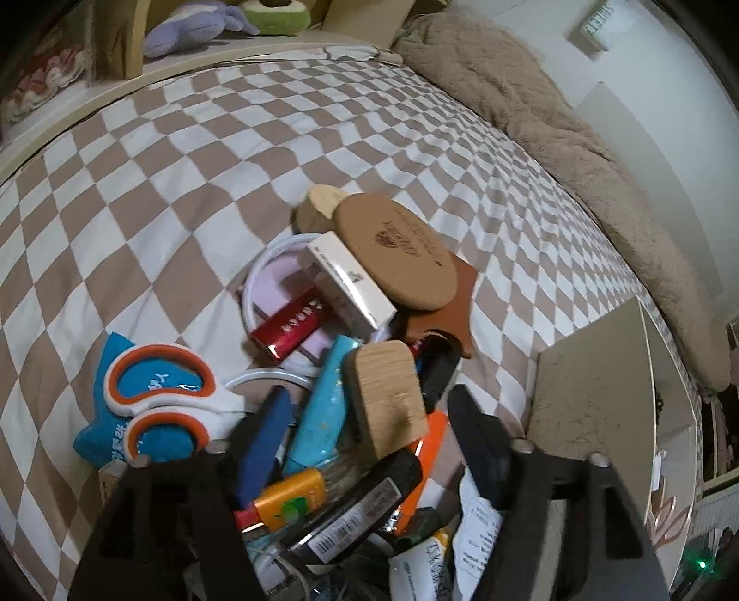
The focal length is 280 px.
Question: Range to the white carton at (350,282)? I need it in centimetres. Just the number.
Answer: 13.9

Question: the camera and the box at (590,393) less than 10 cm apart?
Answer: No

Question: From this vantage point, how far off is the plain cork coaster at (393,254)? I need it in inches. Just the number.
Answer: 6.5

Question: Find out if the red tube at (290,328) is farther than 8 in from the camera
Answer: No

